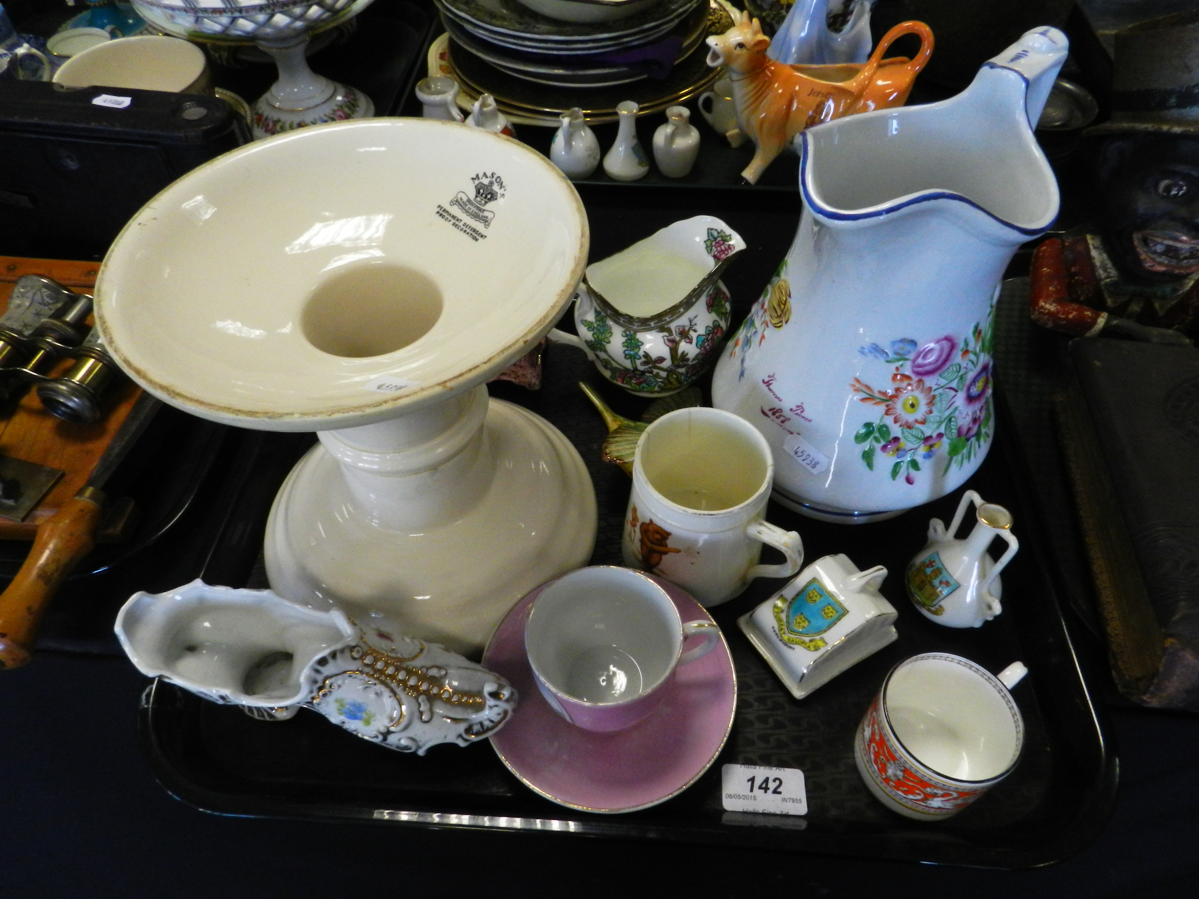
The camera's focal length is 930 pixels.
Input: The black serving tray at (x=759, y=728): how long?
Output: about 52.1 cm
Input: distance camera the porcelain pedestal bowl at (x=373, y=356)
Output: about 45.7 cm
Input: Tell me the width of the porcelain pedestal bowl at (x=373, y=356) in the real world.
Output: about 26.0 cm
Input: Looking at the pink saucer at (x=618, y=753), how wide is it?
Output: about 12.4 cm
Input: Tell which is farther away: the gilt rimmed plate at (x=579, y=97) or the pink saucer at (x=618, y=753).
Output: the gilt rimmed plate
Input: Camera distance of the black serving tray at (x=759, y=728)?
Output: about 52.7 cm
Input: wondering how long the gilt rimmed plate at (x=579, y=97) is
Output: about 22.4 cm
